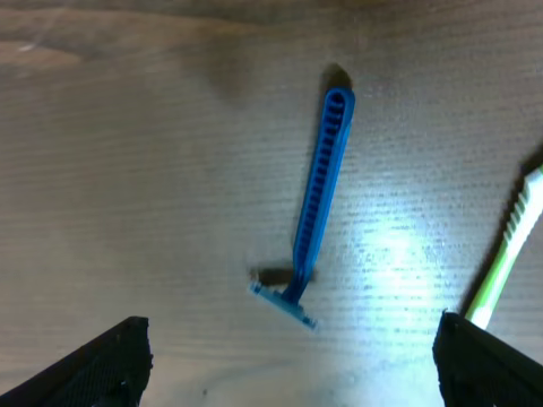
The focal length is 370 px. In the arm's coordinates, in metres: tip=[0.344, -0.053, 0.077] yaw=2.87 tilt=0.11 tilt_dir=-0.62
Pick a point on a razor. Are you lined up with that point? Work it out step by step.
Razor: pixel (318, 193)
Going straight down, the gripper lands at: (301, 207)
Gap right in the picture ≈ 0.006 m
Gap up in the picture ≈ 0.008 m
Picture right, in the arm's axes = (cos(yaw), sin(yaw)) = (cos(2.87), sin(2.87)) = (-0.963, 0.268)
Picture up, in the arm's axes = (-sin(yaw), cos(yaw)) = (-0.268, -0.963)
Move = gap right × picture right + gap up × picture up = 0.006 × (-0.963, 0.268) + 0.008 × (-0.268, -0.963) = (-0.008, -0.006) m
Goal = tip + move = (0.344, -0.053) + (-0.008, -0.006) = (0.336, -0.059) m
Length of the move = √((-0.008)² + (-0.006)²) = 0.010 m
Lined up (within 0.02 m)? 0.010 < 0.02, so yes
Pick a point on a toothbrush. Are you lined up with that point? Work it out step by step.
Toothbrush: pixel (532, 209)
Going straight down, the gripper lands at: (301, 207)
Gap right in the picture ≈ 0.097 m
Gap up in the picture ≈ 0.006 m
Picture right, in the arm's axes = (cos(yaw), sin(yaw)) = (cos(2.87), sin(2.87)) = (-0.963, 0.268)
Picture up, in the arm's axes = (-sin(yaw), cos(yaw)) = (-0.268, -0.963)
Move = gap right × picture right + gap up × picture up = 0.097 × (-0.963, 0.268) + 0.006 × (-0.268, -0.963) = (-0.095, 0.020) m
Goal = tip + move = (0.344, -0.053) + (-0.095, 0.020) = (0.249, -0.033) m
Length of the move = √((-0.095)² + 0.020²) = 0.097 m
Lined up (within 0.02 m)? 0.097 ≥ 0.02, so no
